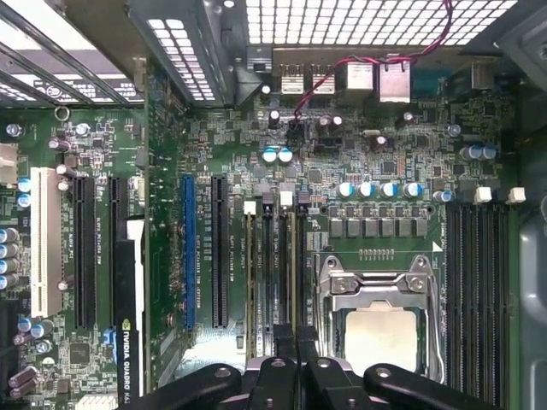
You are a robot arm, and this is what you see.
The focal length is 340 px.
**Question:** How far does the spot at 538,144 lie from the point of view of this shot? Tell me briefly.
**Answer:** Around 0.195 metres.

**Question:** How far is the spot at 489,347 from where the picture was taken? Tell me briefly.
**Answer:** Close to 0.206 metres.

**Question:** Work out which of the spot at 239,313 and the spot at 49,79 is closer to the camera. Tell me briefly.
**Answer:** The spot at 49,79 is the nearer one.

